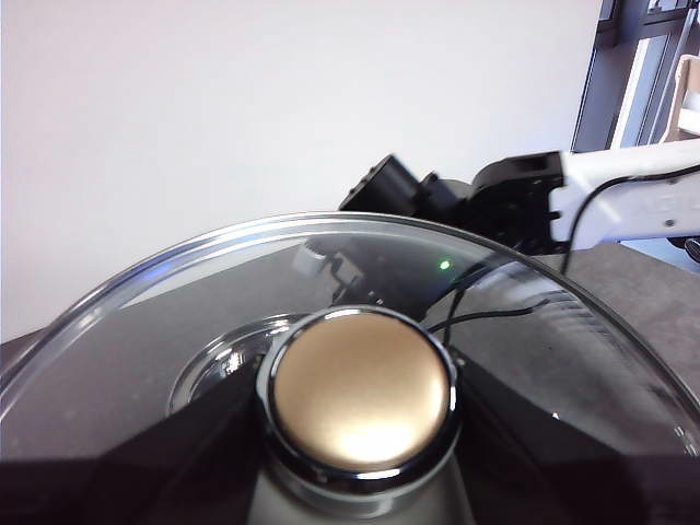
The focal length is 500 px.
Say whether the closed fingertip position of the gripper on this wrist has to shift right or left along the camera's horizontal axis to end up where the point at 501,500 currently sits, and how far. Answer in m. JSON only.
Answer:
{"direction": "right", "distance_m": 0.026}

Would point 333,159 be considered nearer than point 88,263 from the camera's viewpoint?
No

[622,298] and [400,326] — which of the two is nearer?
[400,326]

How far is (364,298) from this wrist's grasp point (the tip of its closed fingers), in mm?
59

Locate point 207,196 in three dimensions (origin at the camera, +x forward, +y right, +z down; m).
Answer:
(0.890, -0.270, -0.119)

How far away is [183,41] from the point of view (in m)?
0.753

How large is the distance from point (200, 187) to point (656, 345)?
30.61 inches

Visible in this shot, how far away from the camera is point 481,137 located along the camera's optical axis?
4.475 ft

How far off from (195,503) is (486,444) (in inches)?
2.09

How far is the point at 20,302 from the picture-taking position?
0.754 meters

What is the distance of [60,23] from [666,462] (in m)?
0.796

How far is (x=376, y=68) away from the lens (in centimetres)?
101.7

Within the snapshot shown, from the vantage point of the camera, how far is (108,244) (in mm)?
811

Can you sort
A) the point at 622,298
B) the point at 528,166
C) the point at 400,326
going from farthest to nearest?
the point at 622,298
the point at 528,166
the point at 400,326

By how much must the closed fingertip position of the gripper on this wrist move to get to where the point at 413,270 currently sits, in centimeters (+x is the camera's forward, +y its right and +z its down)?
(6.0, 2.2, -2.4)

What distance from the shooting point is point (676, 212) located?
0.349 metres

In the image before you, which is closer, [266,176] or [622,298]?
[622,298]

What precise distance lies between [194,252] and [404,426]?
118 mm

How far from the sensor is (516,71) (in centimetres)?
134.5

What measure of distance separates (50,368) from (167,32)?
2.341 feet

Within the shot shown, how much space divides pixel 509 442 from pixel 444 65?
1.176m

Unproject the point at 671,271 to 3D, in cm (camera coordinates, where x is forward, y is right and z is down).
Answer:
(91.8, 57.6, 1.6)

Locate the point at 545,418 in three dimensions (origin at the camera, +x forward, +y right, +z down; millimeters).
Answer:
(92, 34, 29)

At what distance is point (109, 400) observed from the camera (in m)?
0.156

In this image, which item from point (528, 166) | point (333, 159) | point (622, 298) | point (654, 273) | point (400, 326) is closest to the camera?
point (400, 326)

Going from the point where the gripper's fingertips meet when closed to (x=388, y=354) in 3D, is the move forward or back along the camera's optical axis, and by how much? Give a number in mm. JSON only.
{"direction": "back", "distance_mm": 30}

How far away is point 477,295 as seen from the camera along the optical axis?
0.617 ft
